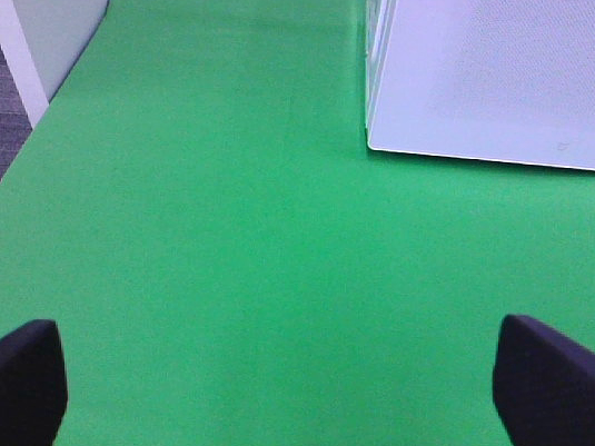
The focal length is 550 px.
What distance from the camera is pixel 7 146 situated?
2002mm

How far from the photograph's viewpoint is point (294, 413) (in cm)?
36.3

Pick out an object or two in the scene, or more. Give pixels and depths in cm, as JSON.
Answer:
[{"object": "white wall panel", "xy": [51, 29], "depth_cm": 59.0}]

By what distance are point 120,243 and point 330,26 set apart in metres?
0.403

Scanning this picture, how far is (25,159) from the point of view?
524 millimetres

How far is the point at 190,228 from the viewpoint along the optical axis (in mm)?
468

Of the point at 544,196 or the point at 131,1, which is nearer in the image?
the point at 544,196

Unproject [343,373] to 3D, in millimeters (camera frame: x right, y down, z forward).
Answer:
(31, 104, 383)

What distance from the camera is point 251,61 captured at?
0.640 metres

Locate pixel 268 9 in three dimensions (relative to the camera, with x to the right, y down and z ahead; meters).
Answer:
(-0.038, -0.281, 0.720)

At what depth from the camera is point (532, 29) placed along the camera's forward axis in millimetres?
427

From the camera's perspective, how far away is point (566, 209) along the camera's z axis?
0.492 meters

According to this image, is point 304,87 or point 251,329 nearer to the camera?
point 251,329

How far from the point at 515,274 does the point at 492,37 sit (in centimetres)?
18.7

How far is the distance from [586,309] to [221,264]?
0.920 ft

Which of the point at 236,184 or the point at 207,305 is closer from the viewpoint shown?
the point at 207,305

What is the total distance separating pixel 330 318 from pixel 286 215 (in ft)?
0.359

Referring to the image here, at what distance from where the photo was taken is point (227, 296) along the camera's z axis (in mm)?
423
